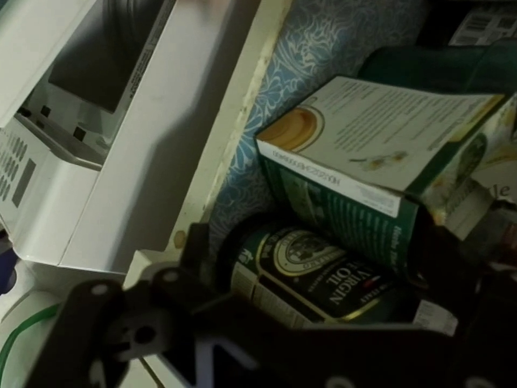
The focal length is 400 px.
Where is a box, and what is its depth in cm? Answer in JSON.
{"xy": [372, 154], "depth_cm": 19.5}
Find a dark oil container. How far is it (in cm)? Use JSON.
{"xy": [309, 282], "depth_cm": 20.2}
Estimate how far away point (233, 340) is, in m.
0.084
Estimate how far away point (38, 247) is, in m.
0.282
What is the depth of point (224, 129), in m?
0.236
